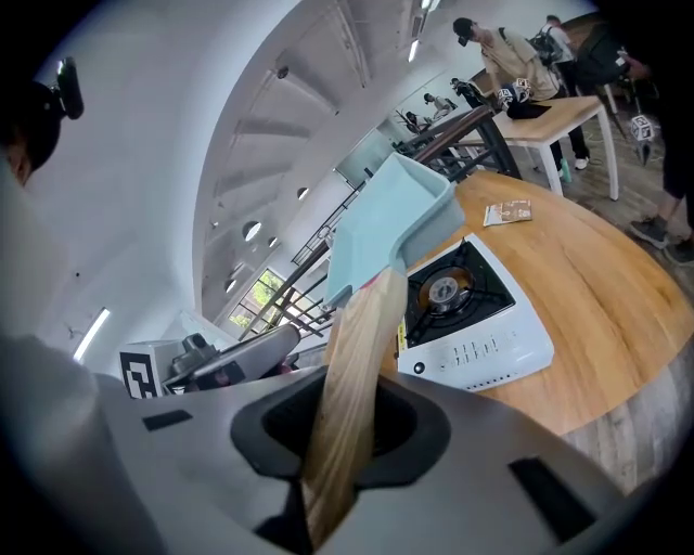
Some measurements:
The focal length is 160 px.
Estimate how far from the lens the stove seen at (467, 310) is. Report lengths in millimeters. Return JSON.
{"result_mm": 255}
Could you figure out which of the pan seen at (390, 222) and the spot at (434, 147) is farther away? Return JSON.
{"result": "spot at (434, 147)"}
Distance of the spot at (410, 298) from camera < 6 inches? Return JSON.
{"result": false}
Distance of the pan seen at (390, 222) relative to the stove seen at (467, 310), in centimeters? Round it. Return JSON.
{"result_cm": 22}
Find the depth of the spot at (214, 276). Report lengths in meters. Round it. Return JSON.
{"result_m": 4.22}
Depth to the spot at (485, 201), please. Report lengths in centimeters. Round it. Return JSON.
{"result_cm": 47}
